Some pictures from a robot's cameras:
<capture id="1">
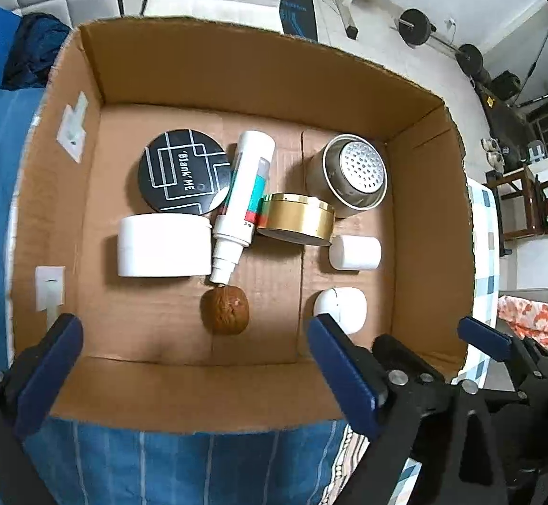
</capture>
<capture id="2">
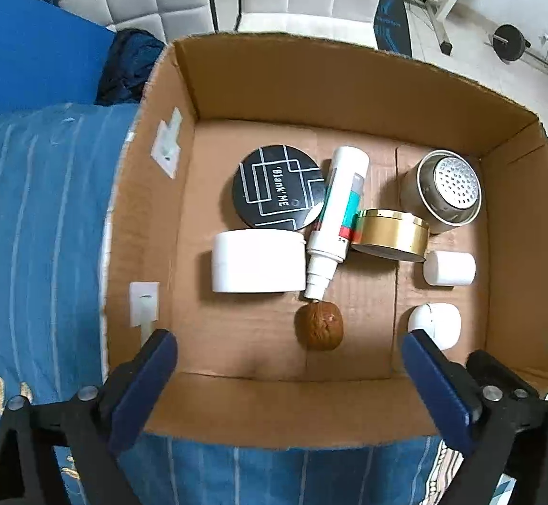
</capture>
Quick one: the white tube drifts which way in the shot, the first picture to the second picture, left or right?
right

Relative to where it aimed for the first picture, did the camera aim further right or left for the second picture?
left

